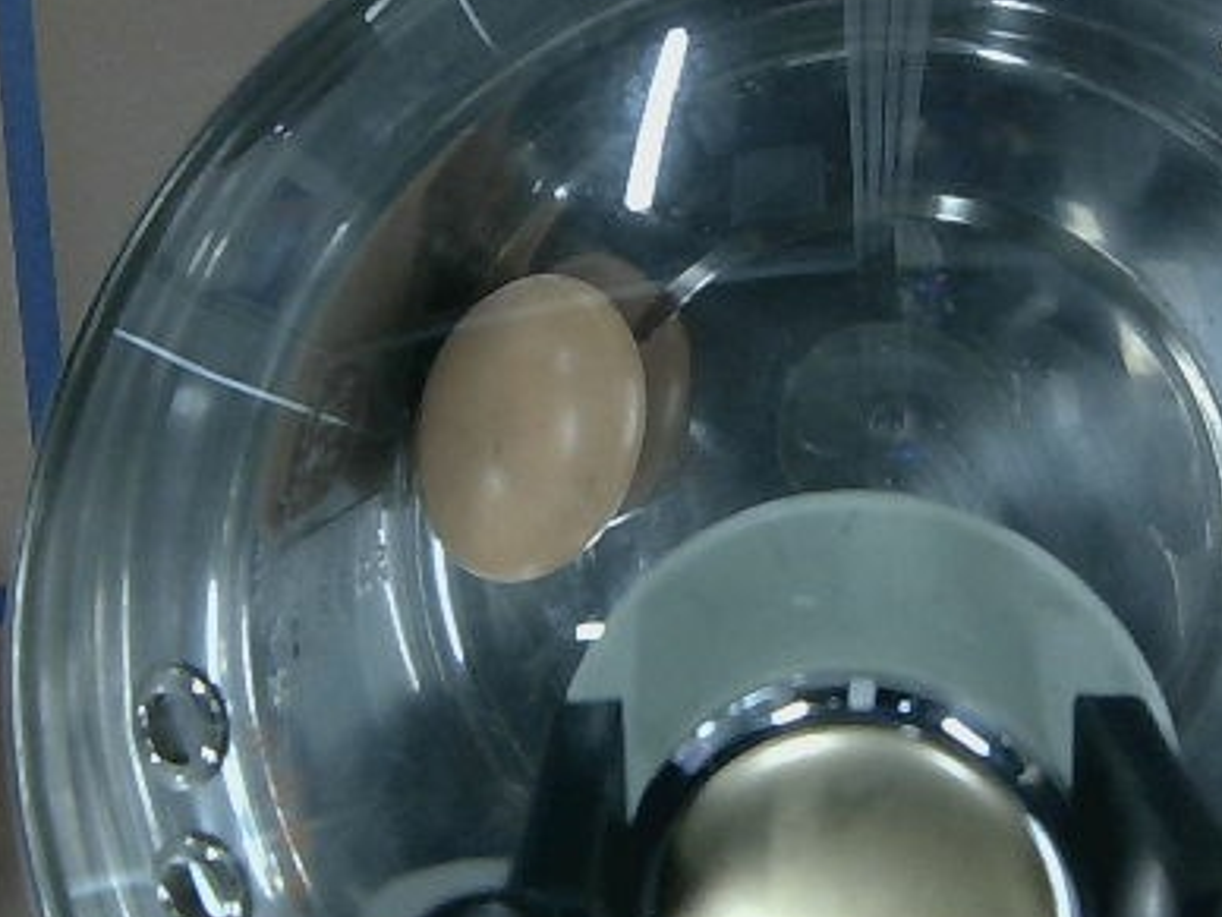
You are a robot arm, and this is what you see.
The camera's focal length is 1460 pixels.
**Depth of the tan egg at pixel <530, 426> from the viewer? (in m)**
0.266 m

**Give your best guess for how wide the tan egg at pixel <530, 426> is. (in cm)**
4.2 cm

